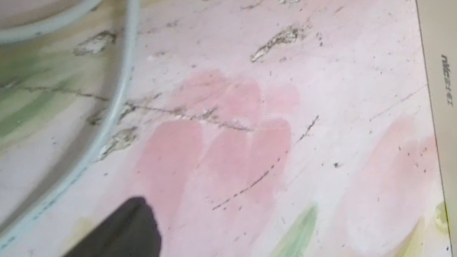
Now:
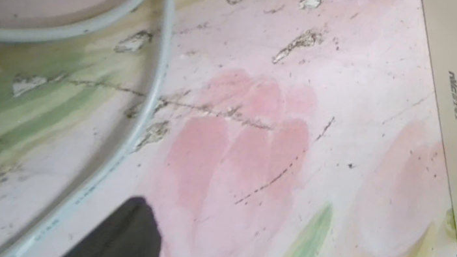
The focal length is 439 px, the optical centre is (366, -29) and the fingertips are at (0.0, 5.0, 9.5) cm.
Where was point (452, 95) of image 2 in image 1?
[444, 80]
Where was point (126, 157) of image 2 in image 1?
[90, 167]
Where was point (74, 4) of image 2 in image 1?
[25, 4]
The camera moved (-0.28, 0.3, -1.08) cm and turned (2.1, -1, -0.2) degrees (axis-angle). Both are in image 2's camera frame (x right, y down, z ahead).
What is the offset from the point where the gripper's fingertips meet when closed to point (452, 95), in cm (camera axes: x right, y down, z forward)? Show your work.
Same point in image 1: (444, 80)
Lens distortion: small
With the camera's turn undone = (444, 80) rotated by (-2.1, 1, 0.2) degrees = (452, 98)
Parallax in y = 98 - 95 = 3 px, too small to triangulate
Estimated depth ~ 21.1 cm
Right of the camera ~ 4.1 cm
Down from the camera ~ 5.6 cm
Offset = (right, down, depth) - fingertips = (4.1, 5.6, 21.1) - (0.0, 5.0, 9.5) = (4.1, 0.6, 11.6) cm
If I closed now, would that point be between the fingertips? no
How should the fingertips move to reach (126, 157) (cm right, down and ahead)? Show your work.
Same point in image 1: (90, 167)
Lens distortion: small
With the camera's turn undone = (90, 167) rotated by (-2.1, 1, 0.2) degrees = (95, 183)
Parallax in x = 95 - 126 = -31 px
Pixels from centre = 95 - 366 = -271 px
Depth = (focal length * move right - pixels from centre * move ahead) / parallax = (439 * (-0.28) - (-271) * (-1.08)) / (-31) = (-122.92 - 292.68) / (-31) = -415.6 / (-31) = 13.4 cm
Right of the camera ~ -7.3 cm
Down from the camera ~ 5.3 cm
Offset = (right, down, depth) - fingertips = (-7.3, 5.3, 13.4) - (0.0, 5.0, 9.5) = (-7.3, 0.3, 3.9) cm
If I closed now, would that point be between the fingertips? no
